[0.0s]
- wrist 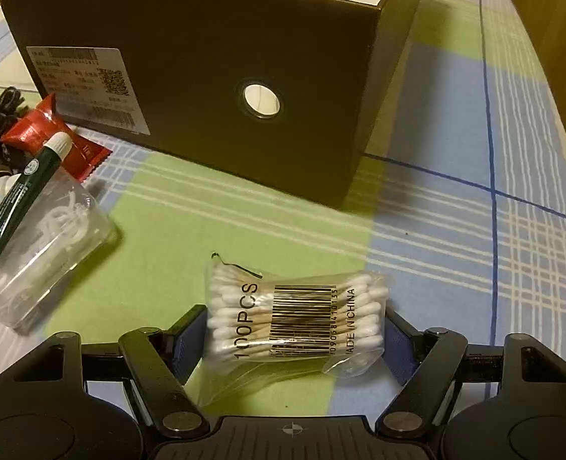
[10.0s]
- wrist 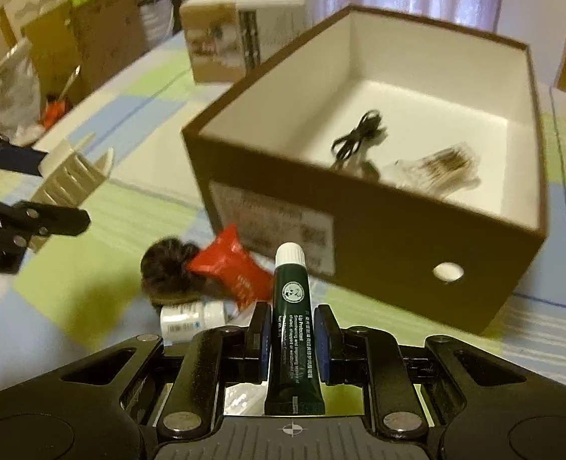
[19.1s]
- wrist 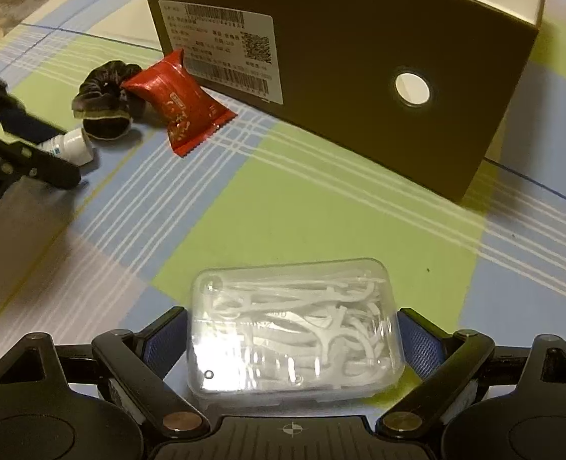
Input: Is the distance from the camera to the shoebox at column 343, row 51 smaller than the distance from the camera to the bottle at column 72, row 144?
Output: yes
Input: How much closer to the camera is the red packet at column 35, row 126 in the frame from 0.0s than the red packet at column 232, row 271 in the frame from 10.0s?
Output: 7.5 cm
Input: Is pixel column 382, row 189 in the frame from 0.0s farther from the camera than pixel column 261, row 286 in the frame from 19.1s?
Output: yes
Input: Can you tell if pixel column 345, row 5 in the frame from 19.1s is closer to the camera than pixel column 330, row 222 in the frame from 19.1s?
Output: yes
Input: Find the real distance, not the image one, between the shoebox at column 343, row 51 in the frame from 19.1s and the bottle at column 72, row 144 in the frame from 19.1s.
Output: around 17.4 cm
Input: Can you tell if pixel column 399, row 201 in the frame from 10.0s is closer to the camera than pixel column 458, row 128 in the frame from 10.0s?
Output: yes
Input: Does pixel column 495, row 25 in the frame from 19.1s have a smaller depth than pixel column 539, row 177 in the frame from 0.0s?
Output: yes
